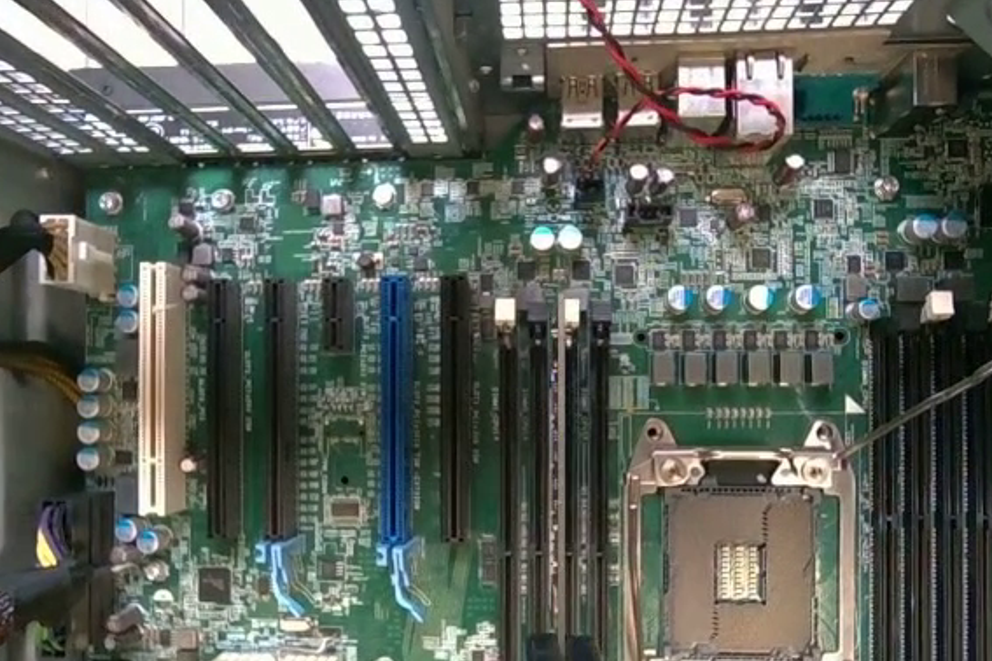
- Suppose the ram is moved to where the empty processor socket now sits. Which way does it go in the image, right or left?
A: right
B: left
- A: right
- To swap the empty processor socket and the ram, which way should someone at the camera slide the empty processor socket, left or right?
A: left
B: right
- A: left
